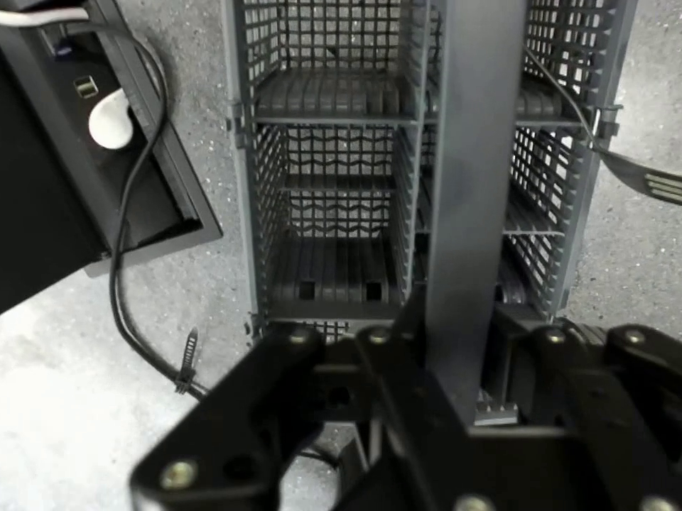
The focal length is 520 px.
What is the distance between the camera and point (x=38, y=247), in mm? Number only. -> 426
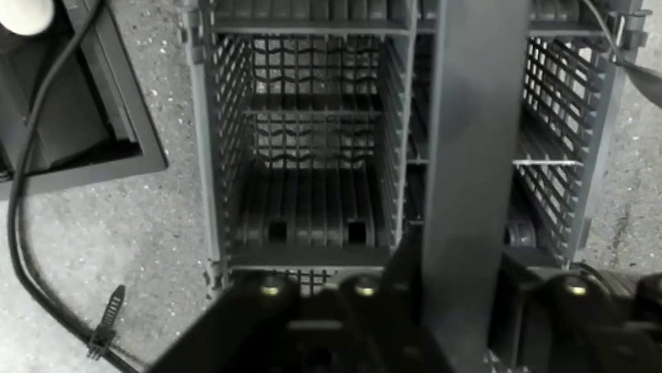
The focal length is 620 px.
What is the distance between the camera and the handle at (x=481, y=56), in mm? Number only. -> 123
